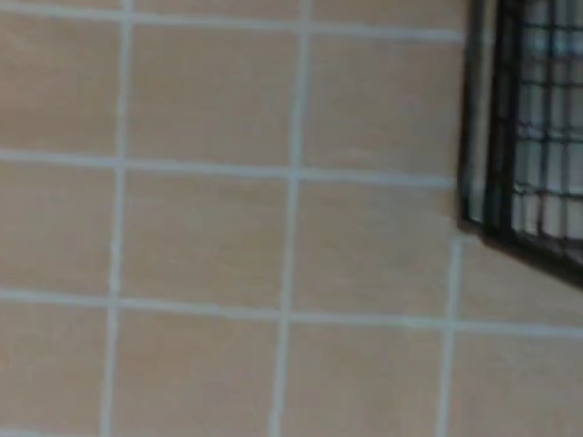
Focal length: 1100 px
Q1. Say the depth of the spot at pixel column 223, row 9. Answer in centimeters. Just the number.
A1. 29.7

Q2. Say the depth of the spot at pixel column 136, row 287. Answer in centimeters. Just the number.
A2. 29.9

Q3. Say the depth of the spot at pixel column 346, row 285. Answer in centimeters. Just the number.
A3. 30.4

